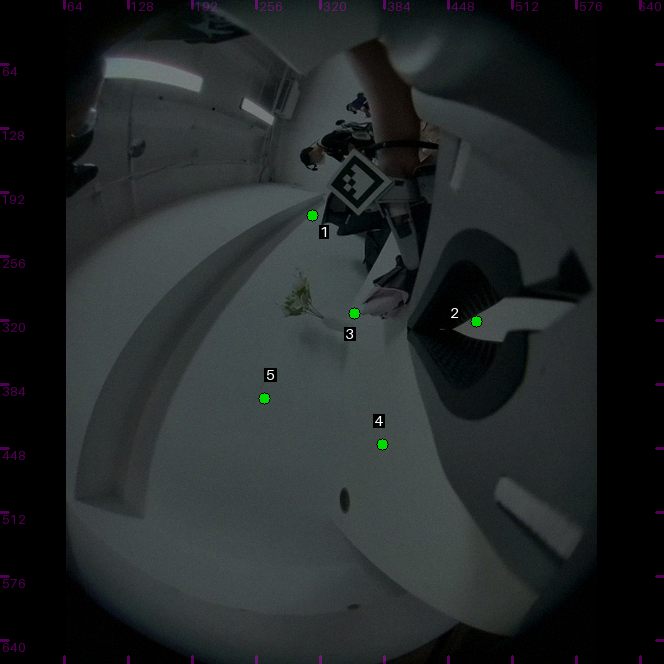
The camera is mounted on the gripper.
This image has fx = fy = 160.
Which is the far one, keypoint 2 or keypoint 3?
Keypoint 3.
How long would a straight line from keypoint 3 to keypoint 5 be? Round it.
18 in.
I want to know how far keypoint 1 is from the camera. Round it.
74 in.
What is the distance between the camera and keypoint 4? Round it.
10 in.
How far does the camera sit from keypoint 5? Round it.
18 in.
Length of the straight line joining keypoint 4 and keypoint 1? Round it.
98 in.
